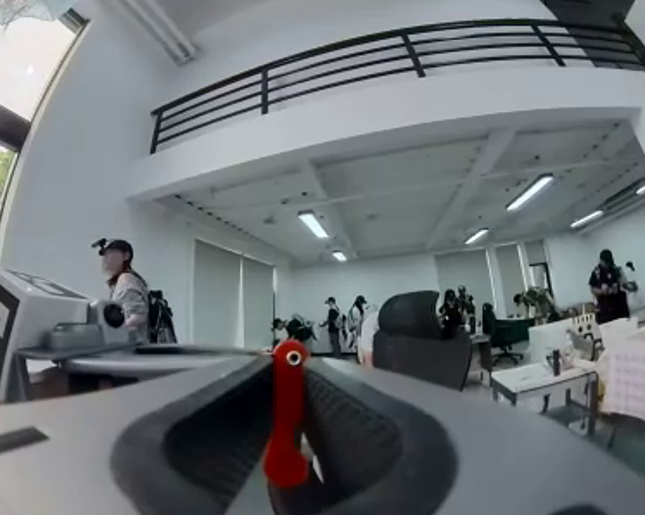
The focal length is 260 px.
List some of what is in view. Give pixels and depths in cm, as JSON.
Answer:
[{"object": "utility knife", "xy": [287, 413], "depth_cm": 10.6}]

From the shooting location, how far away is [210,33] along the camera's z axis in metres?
2.829

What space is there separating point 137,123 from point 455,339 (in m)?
3.876

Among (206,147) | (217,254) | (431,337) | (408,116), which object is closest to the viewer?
(431,337)

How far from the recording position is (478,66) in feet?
6.751

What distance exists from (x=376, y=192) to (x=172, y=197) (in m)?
2.819

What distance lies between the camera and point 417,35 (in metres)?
2.230

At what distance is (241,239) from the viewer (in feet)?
16.357

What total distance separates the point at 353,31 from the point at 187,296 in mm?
4179

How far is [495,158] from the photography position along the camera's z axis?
263.1cm

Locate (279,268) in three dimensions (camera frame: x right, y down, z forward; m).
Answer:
(-0.987, 0.264, 5.903)

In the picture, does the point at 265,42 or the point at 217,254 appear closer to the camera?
the point at 265,42

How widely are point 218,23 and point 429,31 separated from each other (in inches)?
116.10

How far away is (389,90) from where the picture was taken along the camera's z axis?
1.980 meters

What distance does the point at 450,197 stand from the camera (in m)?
4.058

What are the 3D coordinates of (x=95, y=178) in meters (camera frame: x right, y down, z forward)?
(-2.415, -0.800, 2.121)

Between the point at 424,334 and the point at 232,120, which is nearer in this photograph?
the point at 424,334

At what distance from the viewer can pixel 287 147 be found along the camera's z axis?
213.8 centimetres
